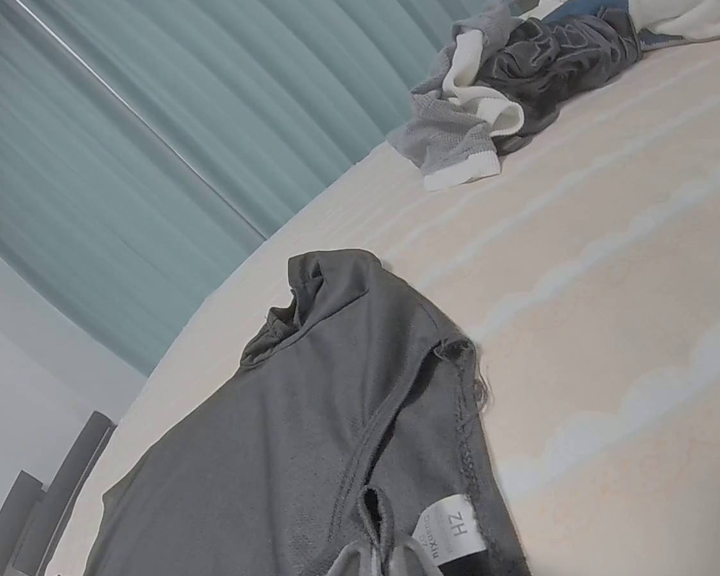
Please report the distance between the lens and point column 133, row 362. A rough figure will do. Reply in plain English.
The distance from the camera to point column 133, row 362 is 238cm.
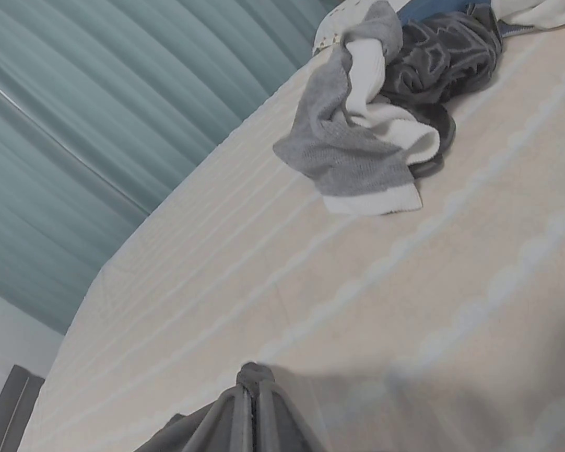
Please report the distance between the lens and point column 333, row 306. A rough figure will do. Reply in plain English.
The distance from the camera to point column 333, row 306 is 22cm.
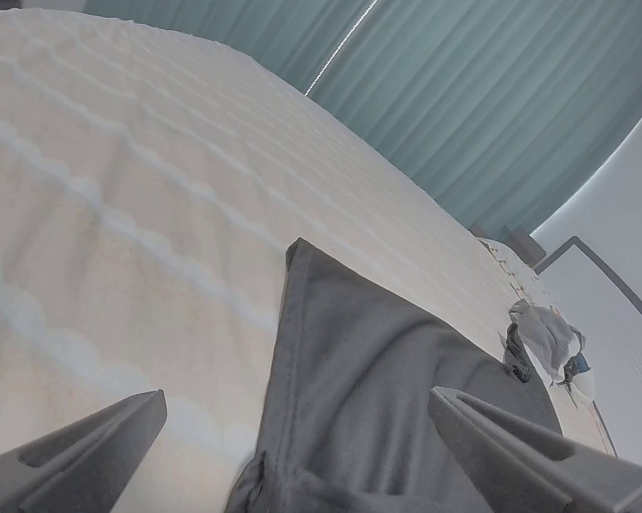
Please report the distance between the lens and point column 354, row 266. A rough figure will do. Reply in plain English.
The distance from the camera to point column 354, row 266 is 30cm.
